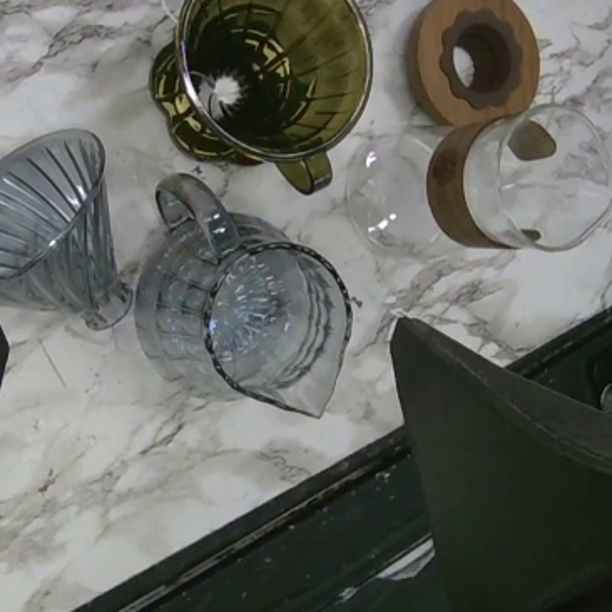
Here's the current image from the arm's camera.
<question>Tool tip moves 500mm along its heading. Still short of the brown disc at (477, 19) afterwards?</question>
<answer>Nope</answer>
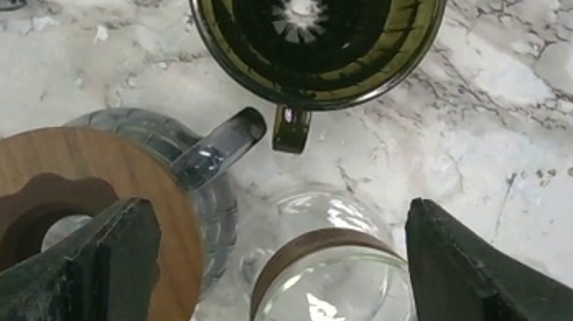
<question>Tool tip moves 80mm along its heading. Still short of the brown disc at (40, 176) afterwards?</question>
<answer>Nope</answer>
